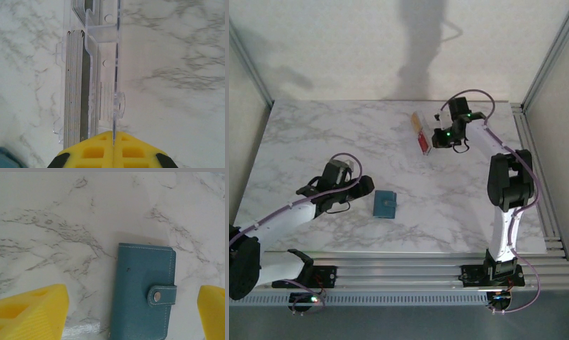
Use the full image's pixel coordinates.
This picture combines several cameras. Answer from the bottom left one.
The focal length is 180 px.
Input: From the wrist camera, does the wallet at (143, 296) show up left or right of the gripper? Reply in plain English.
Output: From what I can see, right.
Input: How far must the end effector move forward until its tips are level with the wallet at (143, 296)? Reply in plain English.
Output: Something like 6.0 cm.
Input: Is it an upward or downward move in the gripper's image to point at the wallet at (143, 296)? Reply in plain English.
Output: Camera frame says down.
